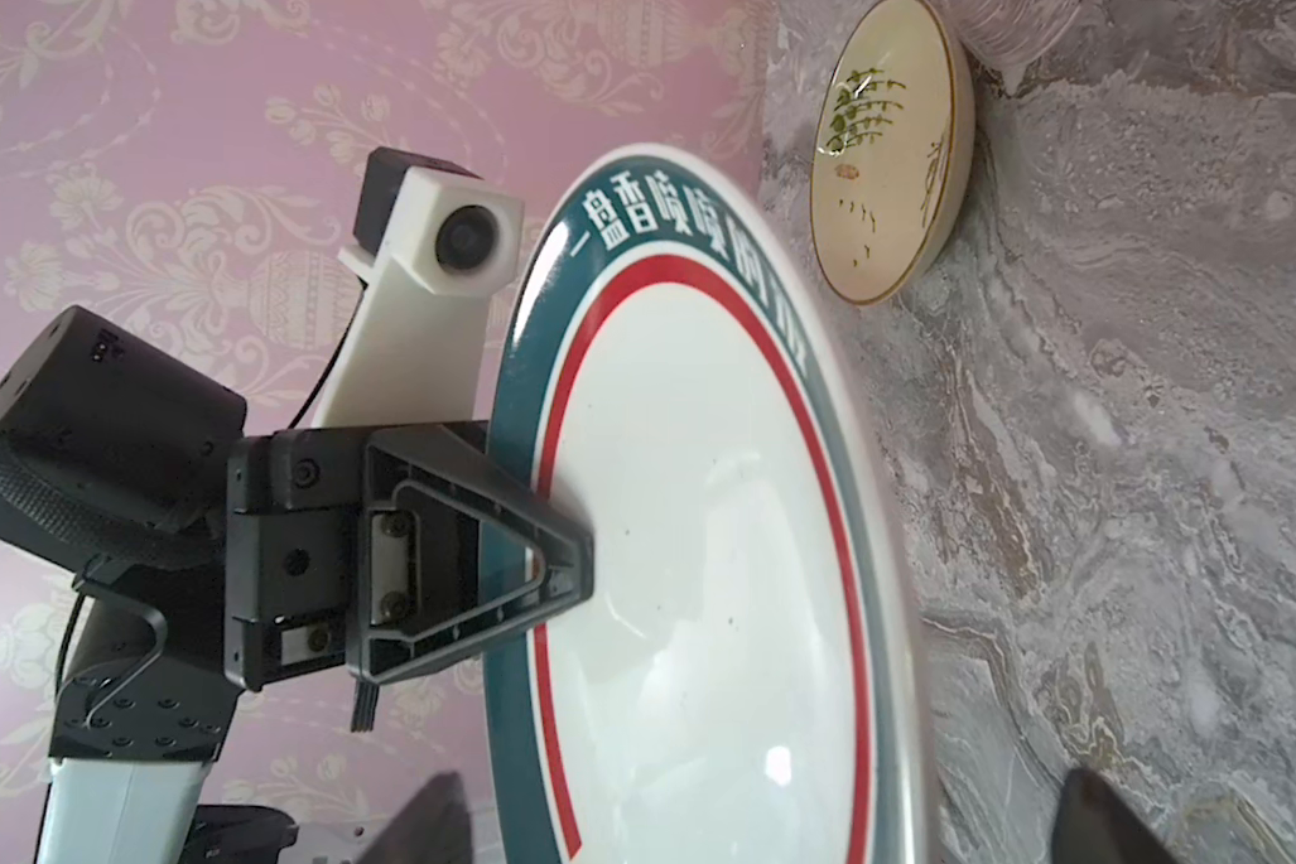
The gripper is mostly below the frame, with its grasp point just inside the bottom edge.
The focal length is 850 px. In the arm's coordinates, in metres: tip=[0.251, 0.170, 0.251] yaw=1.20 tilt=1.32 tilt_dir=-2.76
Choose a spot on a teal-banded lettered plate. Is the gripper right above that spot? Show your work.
Teal-banded lettered plate: at (711, 713)
Spot straight below the gripper: (921, 804)
Offset right in the image ≈ -0.079 m
Offset up in the image ≈ 0.004 m
Image right, in the arm's axes = (cos(yaw), sin(yaw)) = (cos(1.20), sin(1.20)) = (0.362, 0.932)
Image up, in the arm's axes = (-sin(yaw), cos(yaw)) = (-0.932, 0.362)
Move = offset right × image right + offset up × image up = -0.079 × (0.362, 0.932) + 0.004 × (-0.932, 0.362) = (-0.032, -0.072) m
New position = tip + move = (0.251, 0.170) + (-0.032, -0.072) = (0.219, 0.098) m
Distance to move = √((-0.032)² + (-0.072)²) = 0.079 m
Lined up (within 0.02 m)? 0.079 ≥ 0.02, so no
